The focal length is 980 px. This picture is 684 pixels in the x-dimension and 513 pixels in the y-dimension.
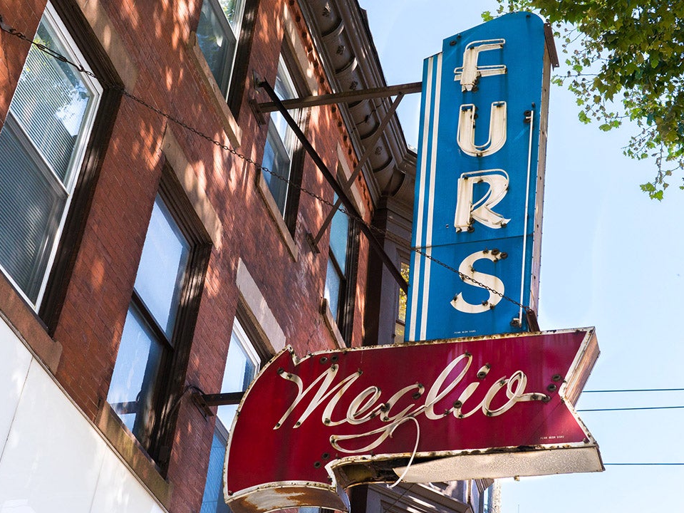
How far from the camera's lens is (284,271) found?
11364 millimetres

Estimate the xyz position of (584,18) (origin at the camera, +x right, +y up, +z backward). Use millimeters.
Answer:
(3162, 3097, -12834)

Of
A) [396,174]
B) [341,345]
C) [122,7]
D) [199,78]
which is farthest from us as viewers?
[396,174]

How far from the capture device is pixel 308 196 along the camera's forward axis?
12.6 metres

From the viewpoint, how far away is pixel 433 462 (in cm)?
652

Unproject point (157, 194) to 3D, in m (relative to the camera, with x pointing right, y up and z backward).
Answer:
(-1.63, 0.54, -8.67)

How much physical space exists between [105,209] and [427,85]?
3893 mm

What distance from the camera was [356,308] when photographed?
1463 cm

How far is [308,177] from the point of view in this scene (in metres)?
12.6

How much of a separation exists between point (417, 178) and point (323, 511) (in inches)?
188

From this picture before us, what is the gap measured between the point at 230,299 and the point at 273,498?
304cm

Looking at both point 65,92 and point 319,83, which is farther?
point 319,83

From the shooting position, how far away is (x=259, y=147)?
1112cm

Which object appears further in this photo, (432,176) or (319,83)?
(319,83)

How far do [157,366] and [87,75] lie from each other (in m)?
2.51

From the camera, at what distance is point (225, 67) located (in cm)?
1084

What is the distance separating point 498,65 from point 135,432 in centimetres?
494

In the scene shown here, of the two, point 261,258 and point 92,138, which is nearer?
point 92,138

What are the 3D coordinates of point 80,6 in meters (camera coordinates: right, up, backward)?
(-1.92, 1.84, -7.22)

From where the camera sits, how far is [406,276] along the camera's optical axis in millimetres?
16505

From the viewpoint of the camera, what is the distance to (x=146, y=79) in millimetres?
8344

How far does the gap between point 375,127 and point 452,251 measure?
685 centimetres

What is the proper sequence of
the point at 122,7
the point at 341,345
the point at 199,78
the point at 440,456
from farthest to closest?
the point at 341,345 > the point at 199,78 > the point at 122,7 > the point at 440,456
